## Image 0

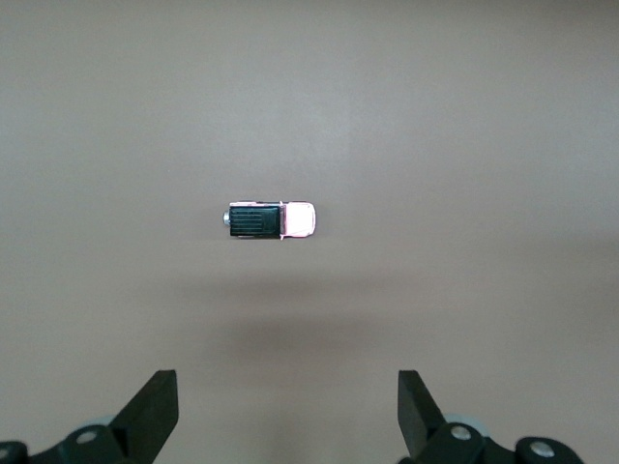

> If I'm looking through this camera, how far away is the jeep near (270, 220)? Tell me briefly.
0.531m, roughly.
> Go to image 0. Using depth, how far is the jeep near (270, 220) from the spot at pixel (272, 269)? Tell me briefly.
Roughly 0.088m.
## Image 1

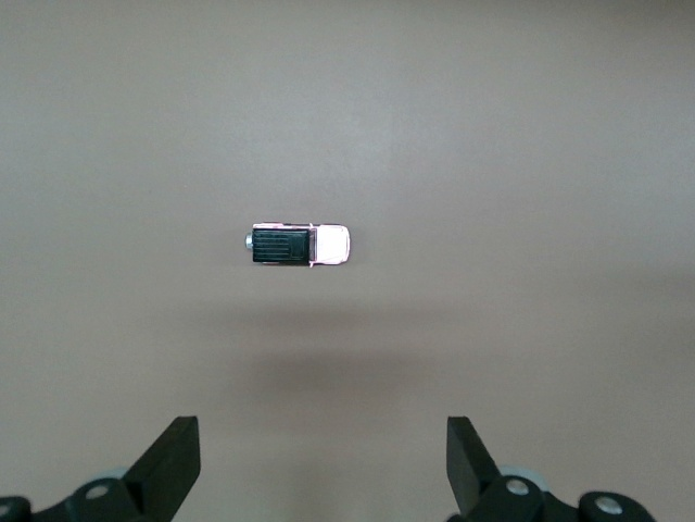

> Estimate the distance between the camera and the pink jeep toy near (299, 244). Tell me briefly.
It's roughly 0.527m from the lens.
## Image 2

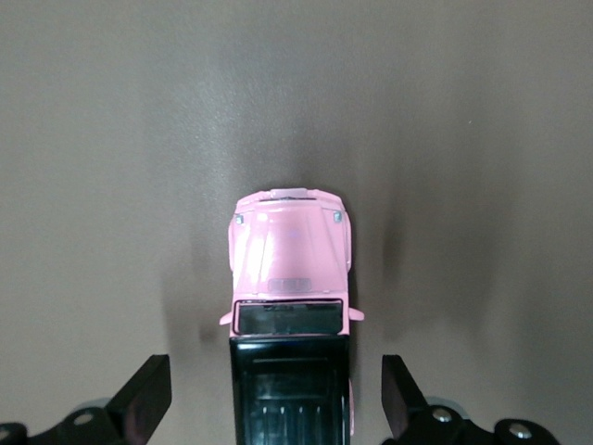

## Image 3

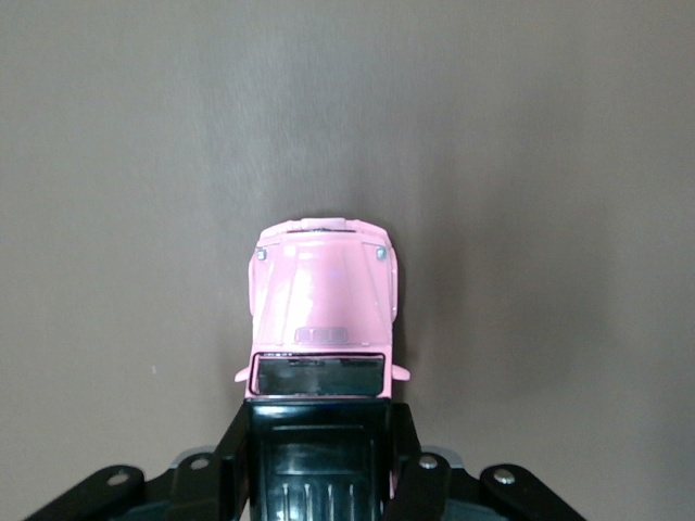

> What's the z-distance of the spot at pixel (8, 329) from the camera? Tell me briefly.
Its depth is about 0.168m.
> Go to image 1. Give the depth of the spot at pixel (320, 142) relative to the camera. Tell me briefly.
I'd estimate 0.547m.
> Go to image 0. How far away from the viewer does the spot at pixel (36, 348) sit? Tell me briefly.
Roughly 0.582m.
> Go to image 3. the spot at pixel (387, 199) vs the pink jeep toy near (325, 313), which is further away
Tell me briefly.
Looks like the spot at pixel (387, 199).
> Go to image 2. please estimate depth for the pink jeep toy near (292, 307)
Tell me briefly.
It's 0.131m away.
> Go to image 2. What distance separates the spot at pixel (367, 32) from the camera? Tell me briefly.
0.150m or so.
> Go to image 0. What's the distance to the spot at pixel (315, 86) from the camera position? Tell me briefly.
Looks like 0.546m.
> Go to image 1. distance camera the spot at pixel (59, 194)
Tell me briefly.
I'd say 0.544m.
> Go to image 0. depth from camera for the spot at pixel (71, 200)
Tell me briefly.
Estimated at 0.554m.
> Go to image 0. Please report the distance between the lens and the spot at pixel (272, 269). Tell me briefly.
0.581m from the camera.
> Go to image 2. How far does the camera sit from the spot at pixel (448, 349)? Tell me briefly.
It's 0.168m away.
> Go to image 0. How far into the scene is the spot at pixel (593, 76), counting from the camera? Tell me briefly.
Looks like 0.559m.
